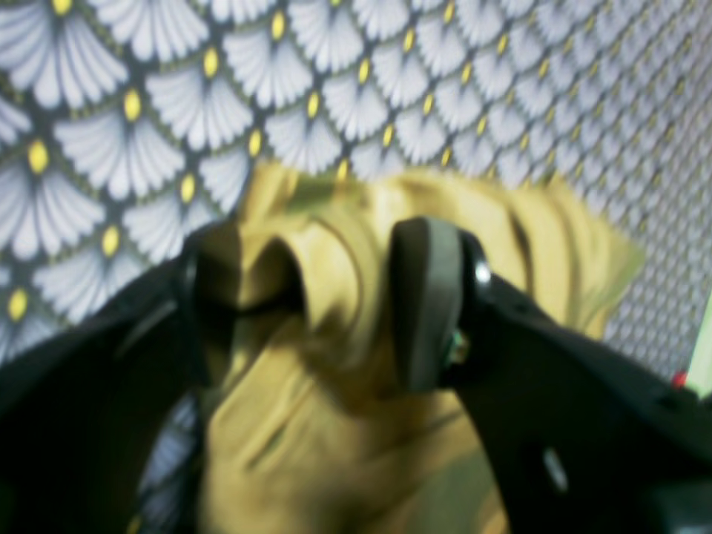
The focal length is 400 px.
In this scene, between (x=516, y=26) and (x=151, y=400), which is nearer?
(x=151, y=400)

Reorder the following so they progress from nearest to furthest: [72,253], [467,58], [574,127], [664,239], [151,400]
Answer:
[151,400], [72,253], [467,58], [574,127], [664,239]

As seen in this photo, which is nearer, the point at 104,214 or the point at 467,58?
the point at 104,214

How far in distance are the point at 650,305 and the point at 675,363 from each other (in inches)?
6.46

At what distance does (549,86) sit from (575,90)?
3.1cm

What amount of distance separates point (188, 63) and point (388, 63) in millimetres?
81

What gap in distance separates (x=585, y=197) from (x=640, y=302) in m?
0.18

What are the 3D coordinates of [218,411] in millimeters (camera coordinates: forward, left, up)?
(120, 42, -44)

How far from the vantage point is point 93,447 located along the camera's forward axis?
0.07 metres

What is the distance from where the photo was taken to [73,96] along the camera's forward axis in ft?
0.33

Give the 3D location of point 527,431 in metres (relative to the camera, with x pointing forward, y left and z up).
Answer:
(0.078, -0.032, -0.031)

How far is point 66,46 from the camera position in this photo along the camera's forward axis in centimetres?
9.7

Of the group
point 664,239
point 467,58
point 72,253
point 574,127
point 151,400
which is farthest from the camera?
point 664,239

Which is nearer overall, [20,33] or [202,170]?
[20,33]

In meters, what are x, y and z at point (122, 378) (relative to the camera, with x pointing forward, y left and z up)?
(0.071, 0.043, -0.021)

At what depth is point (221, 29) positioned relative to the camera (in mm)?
121

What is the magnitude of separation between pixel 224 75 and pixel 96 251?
66 millimetres

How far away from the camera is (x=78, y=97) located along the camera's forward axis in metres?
0.10

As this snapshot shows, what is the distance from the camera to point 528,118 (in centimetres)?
22.9

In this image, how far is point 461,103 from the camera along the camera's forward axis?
0.19 metres

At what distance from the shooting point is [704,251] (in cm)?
50.4

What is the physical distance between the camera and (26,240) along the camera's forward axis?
98 mm

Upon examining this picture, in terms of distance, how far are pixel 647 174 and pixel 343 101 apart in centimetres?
31.4
